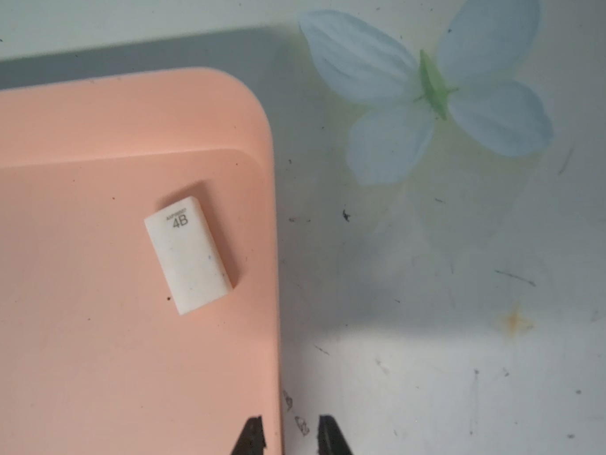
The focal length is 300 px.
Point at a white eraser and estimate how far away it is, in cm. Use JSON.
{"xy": [180, 236], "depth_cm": 14.3}
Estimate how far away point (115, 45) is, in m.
0.156
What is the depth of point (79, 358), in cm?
14.9
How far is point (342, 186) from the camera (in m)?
0.142
